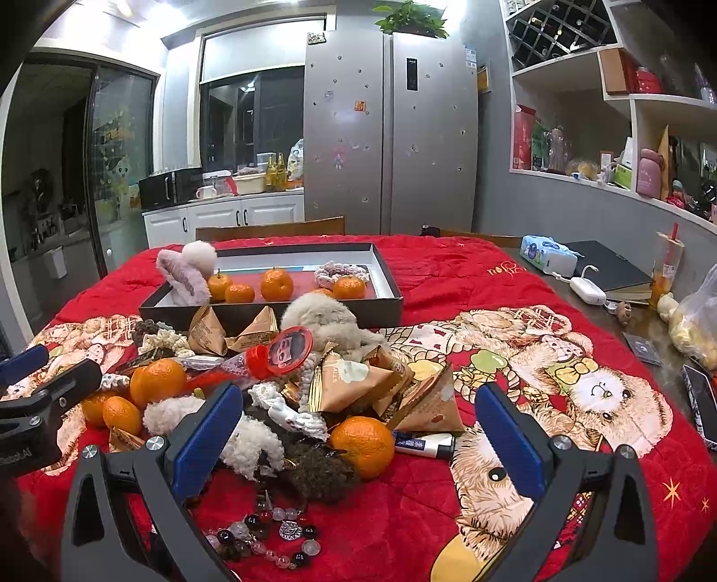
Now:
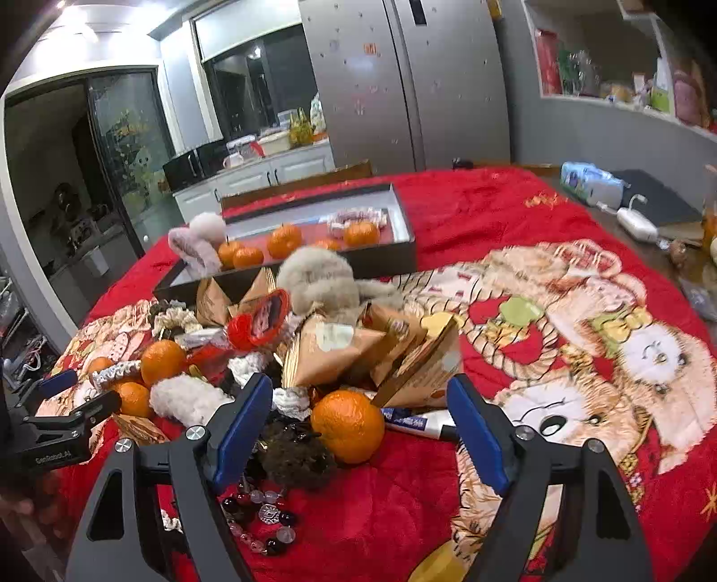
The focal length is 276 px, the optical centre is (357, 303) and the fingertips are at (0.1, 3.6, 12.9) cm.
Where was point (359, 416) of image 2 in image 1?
[379, 435]
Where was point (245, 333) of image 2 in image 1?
[264, 362]
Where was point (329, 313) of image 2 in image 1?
[340, 352]
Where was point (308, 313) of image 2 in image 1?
[327, 350]
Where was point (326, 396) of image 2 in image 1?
[345, 421]
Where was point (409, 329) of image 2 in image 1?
[405, 371]
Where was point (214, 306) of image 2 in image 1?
[211, 335]
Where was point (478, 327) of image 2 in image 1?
[455, 373]
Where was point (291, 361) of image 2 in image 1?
[315, 388]
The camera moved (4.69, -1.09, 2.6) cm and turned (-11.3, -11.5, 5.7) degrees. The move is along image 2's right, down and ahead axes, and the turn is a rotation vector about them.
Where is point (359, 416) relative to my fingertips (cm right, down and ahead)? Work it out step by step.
Same point in image 1: (379, 435)
Lens distortion: small
With the camera's turn undone = (379, 435) rotated by (11.3, 11.5, -5.7) degrees = (443, 371)
Shift in x = 443 - 359 = 84 px
Pixels from centre = 443 - 357 = 86 px
Depth = (focal length * move right - pixels from centre * move ahead) / shift = (276 * 4.69 - 86 * 2.6) / 84 = (1294.44 - 223.6) / 84 = 1070.84 / 84 = 12.7 cm
Right of the camera ≈ 0.1 cm
Down from the camera ≈ 5.5 cm
Offset = (right, down, depth) - fingertips = (0.1, 5.5, 12.7) - (0.1, 3.6, 12.9) = (0.0, 1.9, -0.2) cm
Between the fingers? maybe
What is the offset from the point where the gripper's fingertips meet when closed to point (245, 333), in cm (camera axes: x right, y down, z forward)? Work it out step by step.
Same point in image 1: (264, 362)
Lens distortion: small
With the camera's turn undone = (264, 362) rotated by (11.3, 11.5, -5.7) degrees = (327, 311)
Shift in x = 327 - 245 = 82 px
Pixels from centre = 327 - 357 = -30 px
Depth = (focal length * move right - pixels from centre * move ahead) / shift = (276 * 4.69 - (-30) * 2.6) / 82 = (1294.44 - (-78)) / 82 = 1372.44 / 82 = 16.7 cm
Right of the camera ≈ -7.2 cm
Down from the camera ≈ 2.0 cm
Offset = (right, down, depth) - fingertips = (-7.2, 2.0, 16.7) - (0.1, 3.6, 12.9) = (-7.3, -1.6, 3.8) cm
Between the fingers? no
